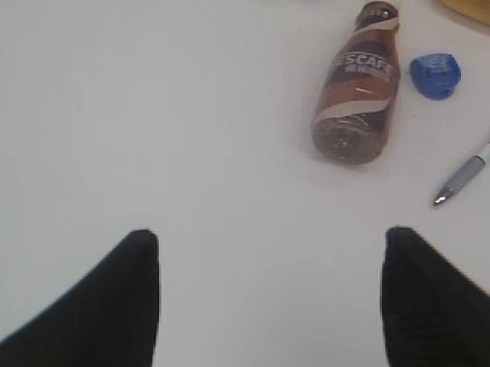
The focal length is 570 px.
* **the bottle at (351, 123) approach depth from the jaw tips:** 28 cm
* **distance, fingertips to the blue pencil sharpener:** 39 cm
* **the bottle at (351, 123) left-right relation to gripper:** Right
